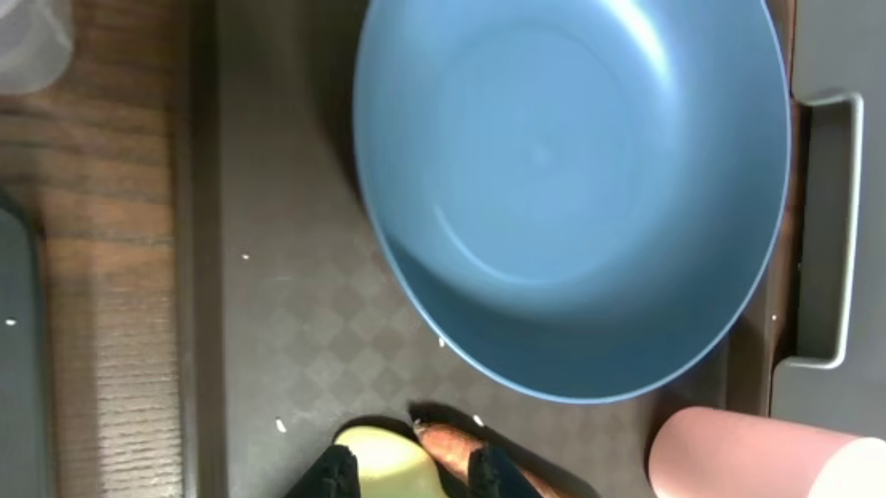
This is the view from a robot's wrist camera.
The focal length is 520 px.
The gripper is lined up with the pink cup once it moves 15.1 cm to the right and 8.9 cm down.
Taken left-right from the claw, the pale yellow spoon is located 0.3 cm to the left.
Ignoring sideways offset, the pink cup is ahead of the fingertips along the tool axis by 7.9 cm.
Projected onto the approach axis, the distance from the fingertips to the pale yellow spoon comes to 8.8 cm.
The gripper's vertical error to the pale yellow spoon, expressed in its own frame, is 9.5 cm down.
